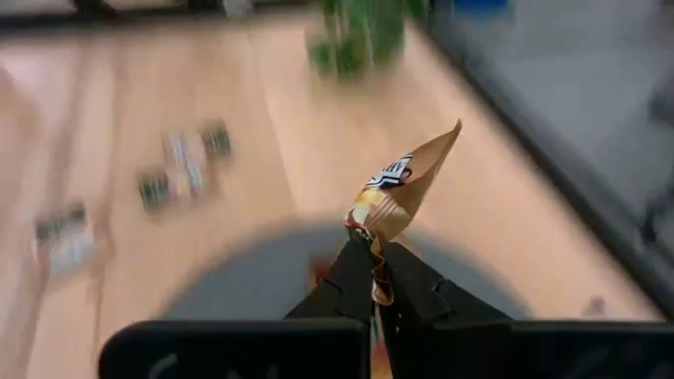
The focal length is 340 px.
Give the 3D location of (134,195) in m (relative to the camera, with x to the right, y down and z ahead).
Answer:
(-0.220, 0.005, 0.363)

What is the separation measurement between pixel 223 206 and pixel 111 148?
16.8cm

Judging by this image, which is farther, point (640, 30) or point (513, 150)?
point (640, 30)

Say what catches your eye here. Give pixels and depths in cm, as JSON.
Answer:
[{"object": "sachet", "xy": [405, 184], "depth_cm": 11.5}]

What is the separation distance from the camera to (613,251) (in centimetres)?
34.6

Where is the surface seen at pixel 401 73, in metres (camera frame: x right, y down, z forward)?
(0.099, -0.186, 0.537)

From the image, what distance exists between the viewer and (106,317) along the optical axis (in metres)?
0.284

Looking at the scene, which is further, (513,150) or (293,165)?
(513,150)

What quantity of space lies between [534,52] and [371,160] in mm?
2415

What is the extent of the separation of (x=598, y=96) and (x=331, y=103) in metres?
2.219

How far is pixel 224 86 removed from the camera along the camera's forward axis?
488 mm

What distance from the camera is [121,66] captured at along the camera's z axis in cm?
50.3

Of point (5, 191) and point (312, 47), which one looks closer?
point (5, 191)

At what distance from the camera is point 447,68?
1.807 feet

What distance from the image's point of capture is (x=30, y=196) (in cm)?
35.4

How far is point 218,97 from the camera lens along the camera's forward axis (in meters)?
0.474

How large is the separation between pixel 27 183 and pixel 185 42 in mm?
314

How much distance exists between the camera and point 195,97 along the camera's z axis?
0.470 m
